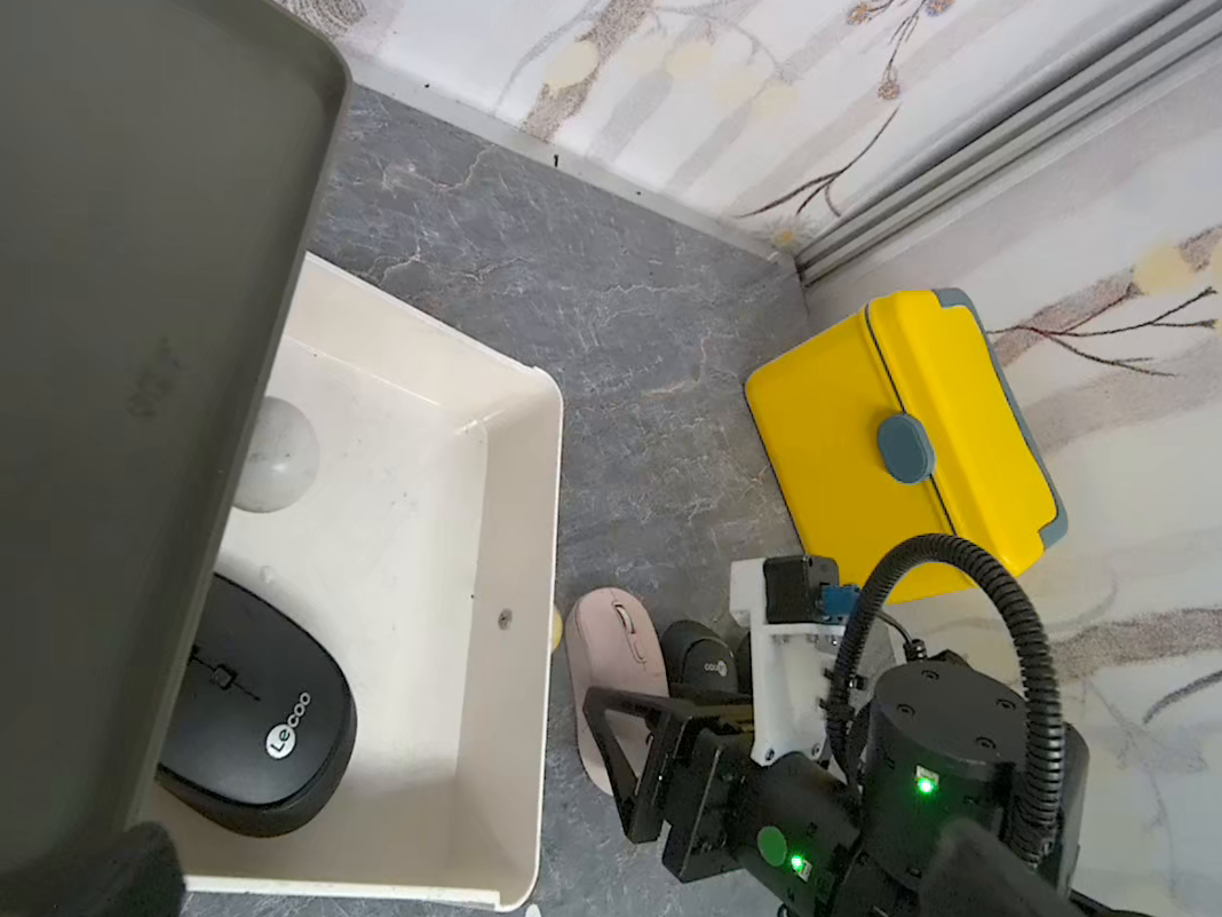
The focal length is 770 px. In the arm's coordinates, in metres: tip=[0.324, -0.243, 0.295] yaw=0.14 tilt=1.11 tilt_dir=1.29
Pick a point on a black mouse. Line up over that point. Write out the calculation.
Black mouse: pixel (264, 726)
Going straight down, the gripper lands at: (307, 864)
Error right in the image ≈ 0.024 m (as if seen from straight overhead; perspective puts the point's pixel left of the landing spot)
Error up in the image ≈ 0.036 m
Image right, in the arm's axes = (cos(yaw), sin(yaw)) = (cos(0.14), sin(0.14)) = (0.990, 0.140)
Image up, in the arm's axes = (-sin(yaw), cos(yaw)) = (-0.140, 0.990)
Move = error right * image right + error up * image up = 0.024 * (0.990, 0.140) + 0.036 * (-0.140, 0.990) = (0.019, 0.039) m
Target = tip + move = (0.324, -0.243) + (0.019, 0.039) = (0.343, -0.204) m
Distance to move = sqrt(0.019^2 + 0.039^2) = 0.043 m
Lined up before moving (within 0.02 m)? 0.043 >= 0.02, so no
